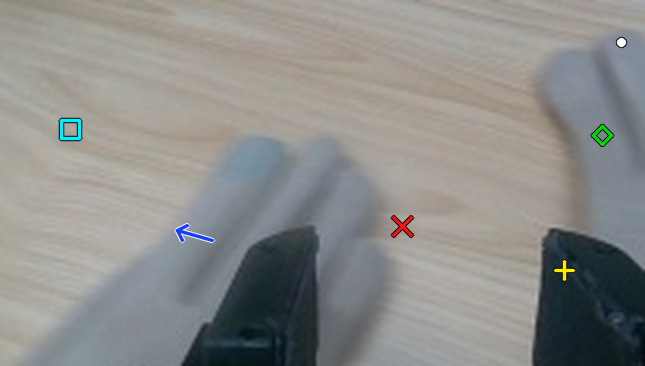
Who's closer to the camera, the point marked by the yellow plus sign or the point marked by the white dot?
The point marked by the yellow plus sign

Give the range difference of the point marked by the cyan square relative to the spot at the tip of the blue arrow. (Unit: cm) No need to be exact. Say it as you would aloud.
Five centimetres

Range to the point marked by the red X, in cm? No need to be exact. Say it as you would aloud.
Twenty-three centimetres

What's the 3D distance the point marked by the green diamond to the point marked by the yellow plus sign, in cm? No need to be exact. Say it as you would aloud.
Sixteen centimetres

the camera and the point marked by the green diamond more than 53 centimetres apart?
No

